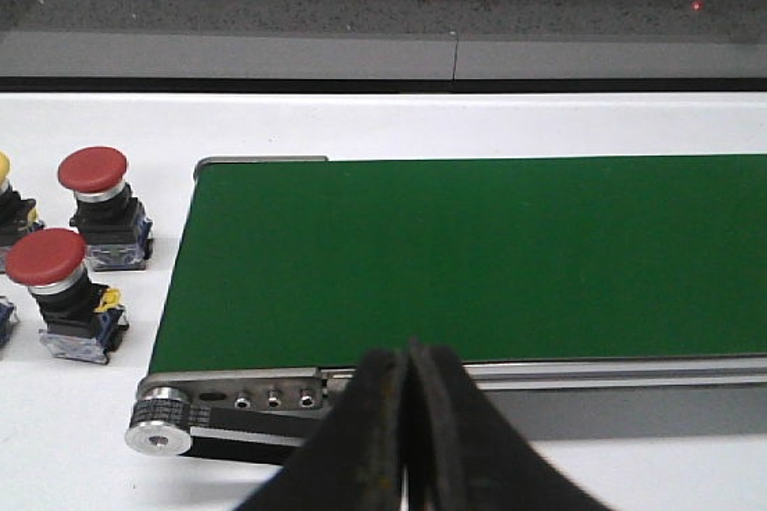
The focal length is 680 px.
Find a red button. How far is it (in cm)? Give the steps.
Position in the image: (97, 168)
Edges: (59, 169), (125, 169)
Apparent span = 125 − 59 = 66 px
Physical span ≈ 3.6 cm
Distance from the camera = focal length × physical span ÷ apparent span = 680 × 3.6 ÷ 66 = 37.1 cm
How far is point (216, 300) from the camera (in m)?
0.33
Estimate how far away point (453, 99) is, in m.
0.59
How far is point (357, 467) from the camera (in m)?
0.08
